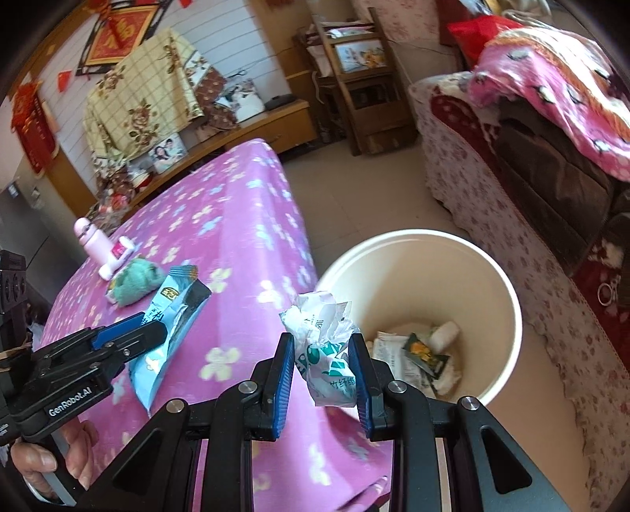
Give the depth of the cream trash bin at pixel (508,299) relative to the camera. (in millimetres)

Approximately 221 millimeters.

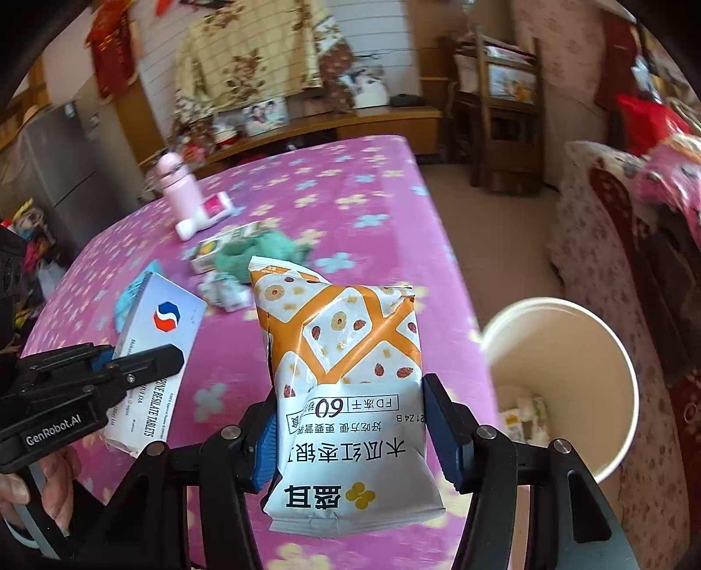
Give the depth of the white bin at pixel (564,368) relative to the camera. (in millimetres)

Approximately 353 millimeters.

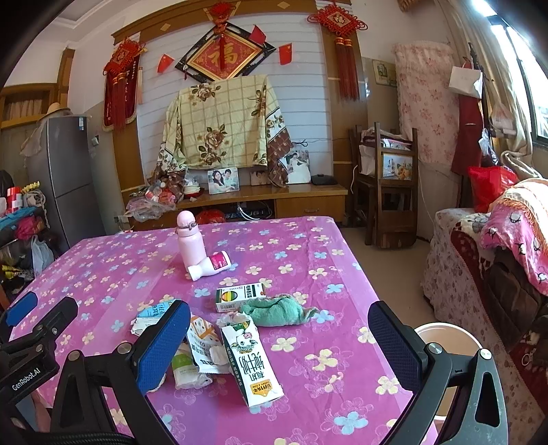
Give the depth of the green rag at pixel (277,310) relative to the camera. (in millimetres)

Approximately 347 millimeters.

